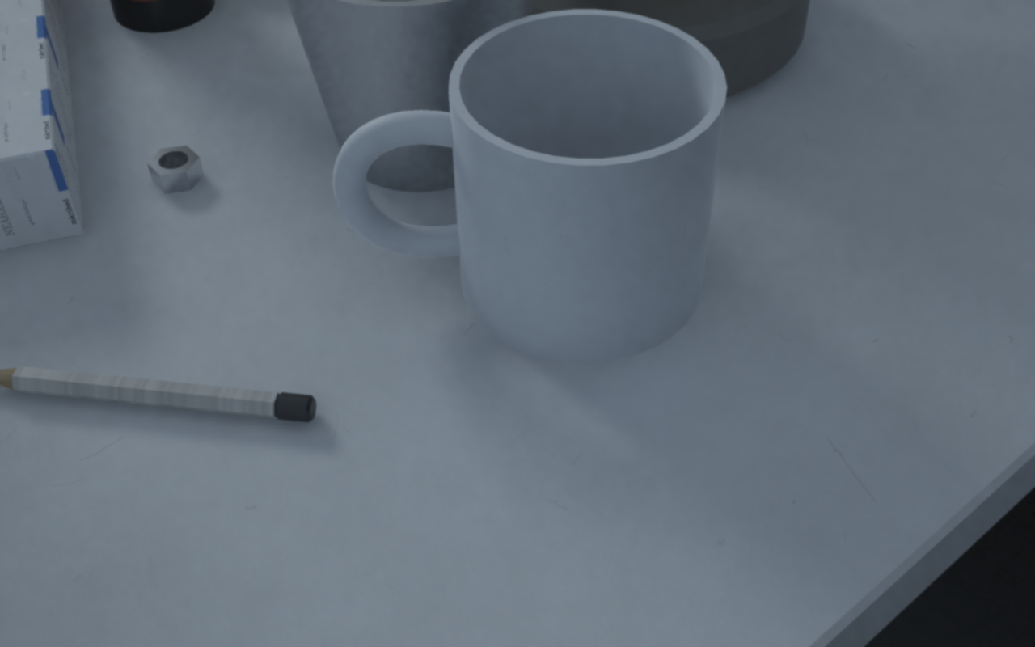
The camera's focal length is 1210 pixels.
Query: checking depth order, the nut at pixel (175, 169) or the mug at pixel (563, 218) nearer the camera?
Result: The mug, by the look of it.
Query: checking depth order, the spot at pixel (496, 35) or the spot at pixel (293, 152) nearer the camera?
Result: The spot at pixel (496, 35), by the look of it.
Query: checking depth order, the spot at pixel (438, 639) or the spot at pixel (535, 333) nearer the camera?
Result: The spot at pixel (438, 639), by the look of it.
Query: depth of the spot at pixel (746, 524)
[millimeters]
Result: Roughly 328 mm from the viewpoint.
